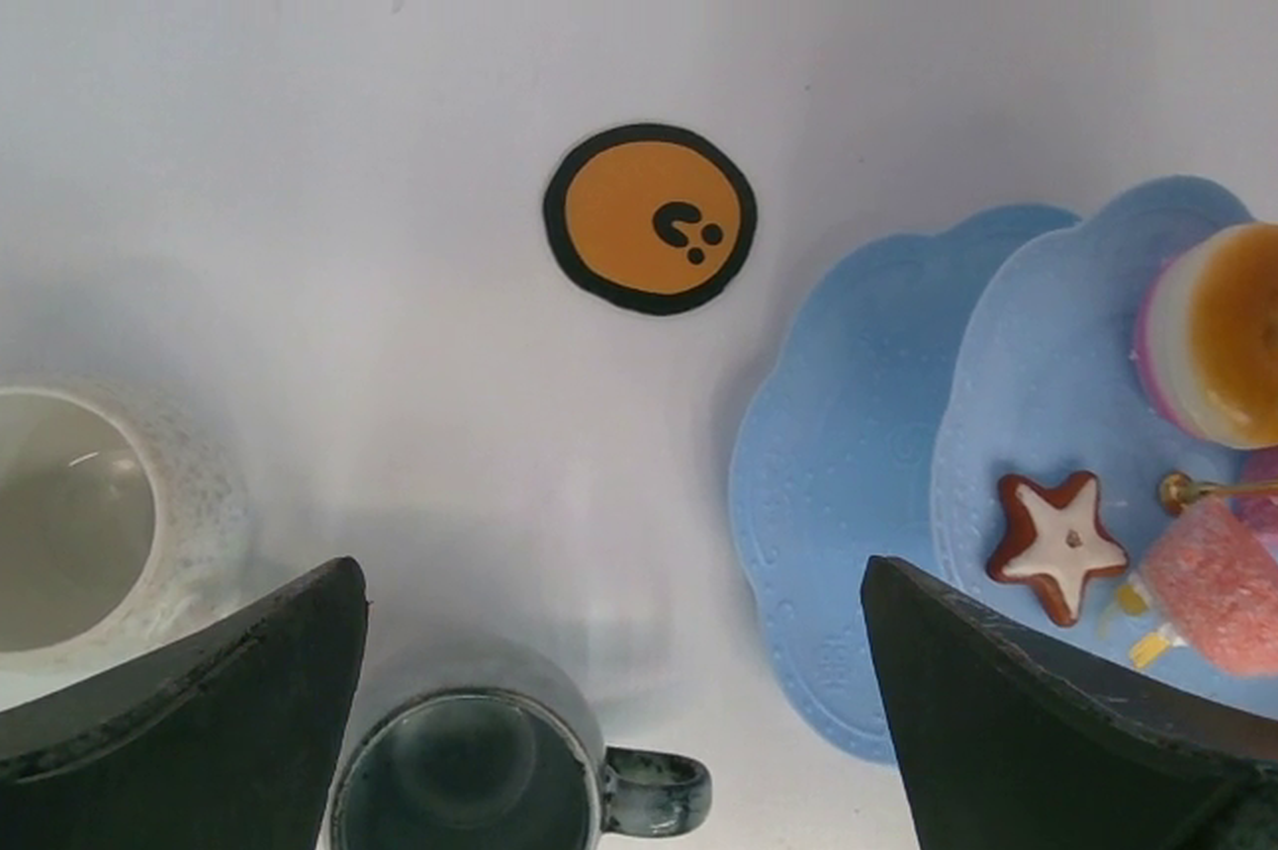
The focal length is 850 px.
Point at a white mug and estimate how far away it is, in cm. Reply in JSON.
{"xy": [50, 505], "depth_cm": 30.0}
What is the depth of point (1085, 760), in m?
0.08
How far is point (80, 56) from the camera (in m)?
0.32
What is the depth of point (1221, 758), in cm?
6.3
